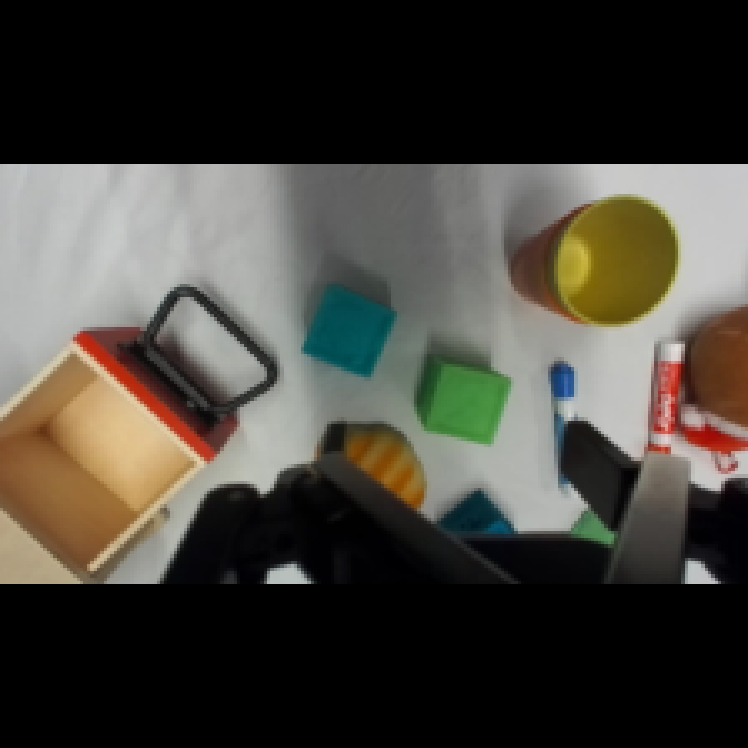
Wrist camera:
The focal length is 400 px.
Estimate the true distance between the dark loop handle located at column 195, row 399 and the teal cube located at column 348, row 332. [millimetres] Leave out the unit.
130
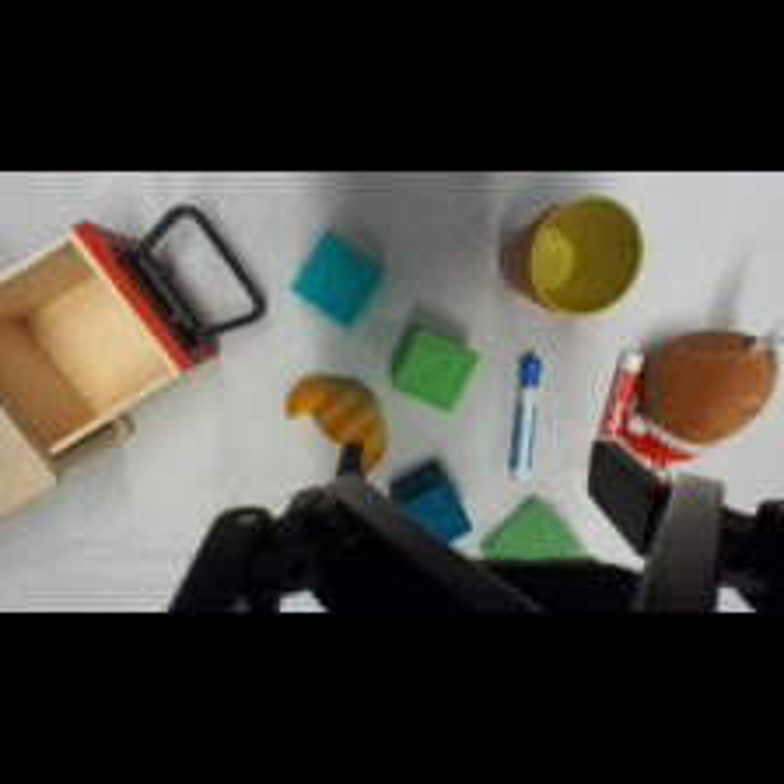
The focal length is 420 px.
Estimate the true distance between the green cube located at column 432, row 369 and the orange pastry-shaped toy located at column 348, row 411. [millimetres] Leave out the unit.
87
